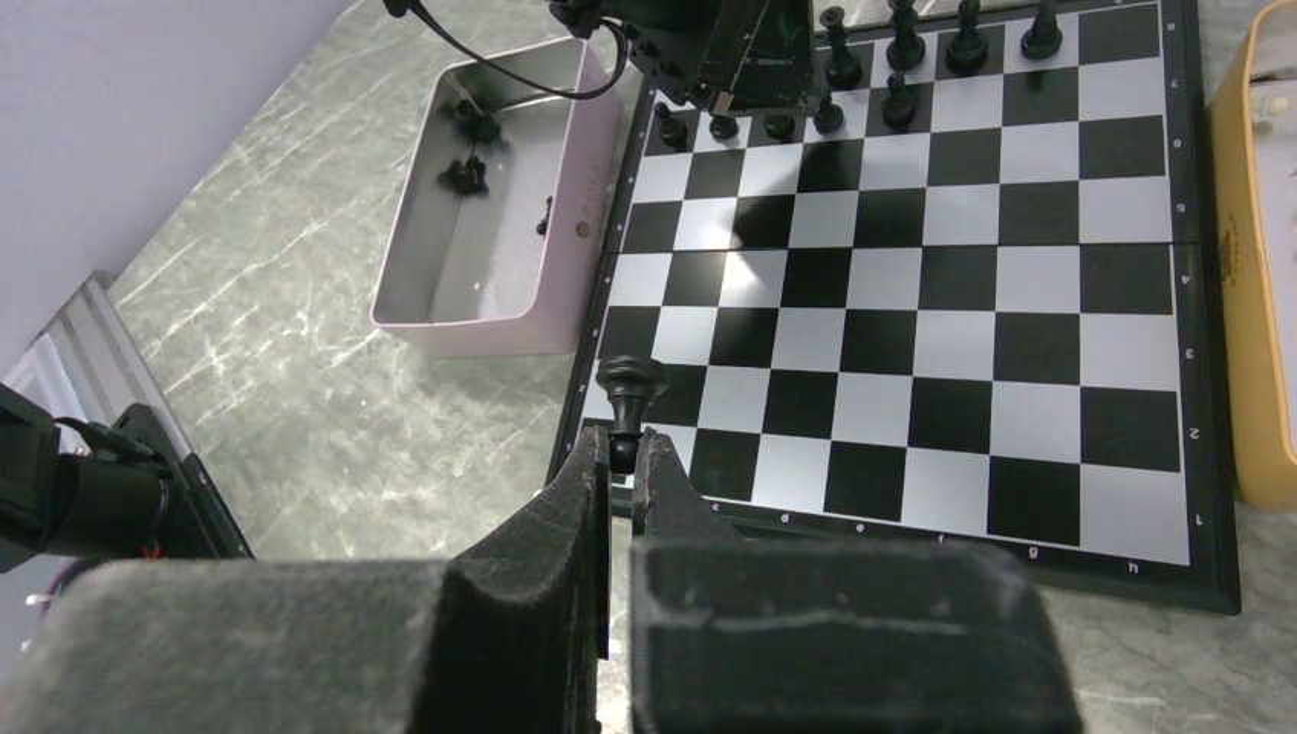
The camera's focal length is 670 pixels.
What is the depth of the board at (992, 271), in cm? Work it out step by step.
Actual size ≈ 28.5 cm
Edge pixels: (612, 208), (1217, 309)
Size in pixels = √((1217 - 612)² + (309 - 208)²) = 613 px
Distance from the camera = focal length × actual size / size in pixels = 670 × 28.5 / 613 = 31.2 cm
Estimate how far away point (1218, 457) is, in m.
0.238
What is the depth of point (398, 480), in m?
0.397
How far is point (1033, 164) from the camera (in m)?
0.301
